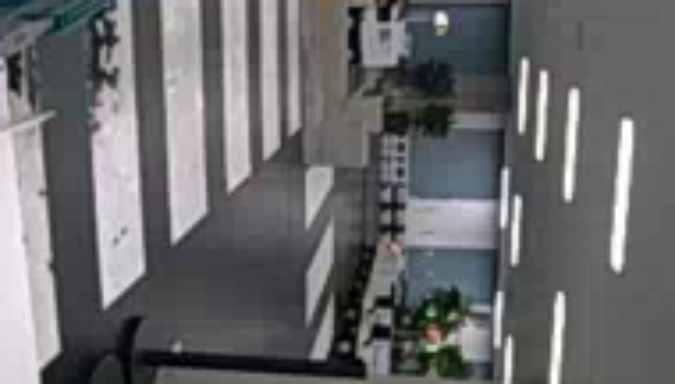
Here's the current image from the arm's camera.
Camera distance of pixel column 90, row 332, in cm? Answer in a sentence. Seen from the camera, pixel column 90, row 332 lies at a depth of 253.6 centimetres.
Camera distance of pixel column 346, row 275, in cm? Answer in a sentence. Seen from the camera, pixel column 346, row 275 lies at a depth of 1088.3 centimetres.
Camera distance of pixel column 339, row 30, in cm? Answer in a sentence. Seen from the camera, pixel column 339, row 30 lies at a depth of 753.7 centimetres.
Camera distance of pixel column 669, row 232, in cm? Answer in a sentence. Seen from the camera, pixel column 669, row 232 lies at a depth of 526.1 centimetres.
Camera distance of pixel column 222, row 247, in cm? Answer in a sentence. Seen from the camera, pixel column 222, row 247 lies at a depth of 419.6 centimetres.
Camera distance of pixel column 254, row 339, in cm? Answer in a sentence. Seen from the camera, pixel column 254, row 339 lies at a depth of 511.6 centimetres.
